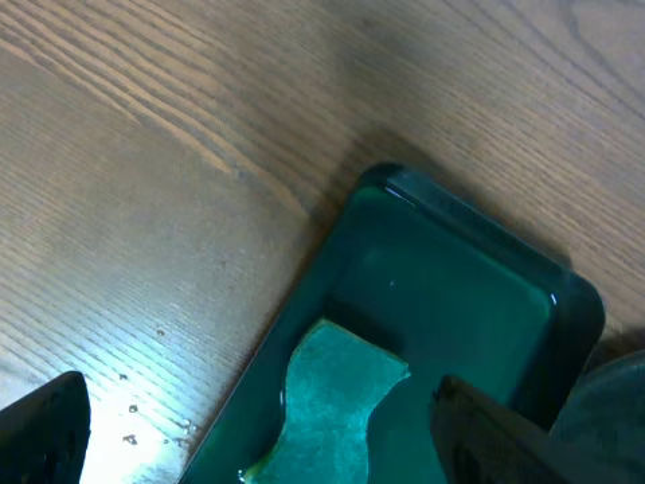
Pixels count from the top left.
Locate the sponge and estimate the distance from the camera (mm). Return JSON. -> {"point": [332, 395], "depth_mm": 273}
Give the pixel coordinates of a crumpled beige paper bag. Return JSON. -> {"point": null}
